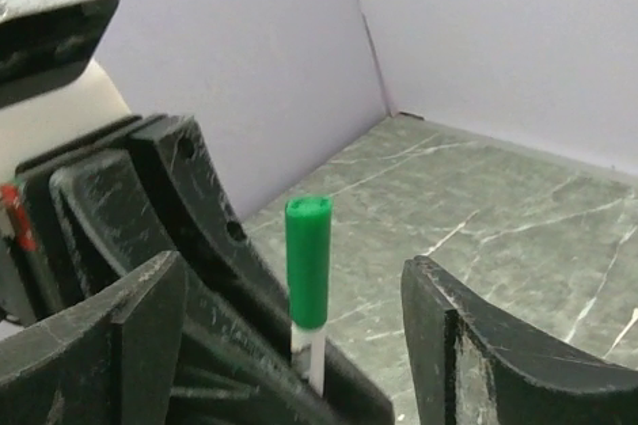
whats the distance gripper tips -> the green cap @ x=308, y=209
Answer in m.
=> 0.015 m from the fingertips.
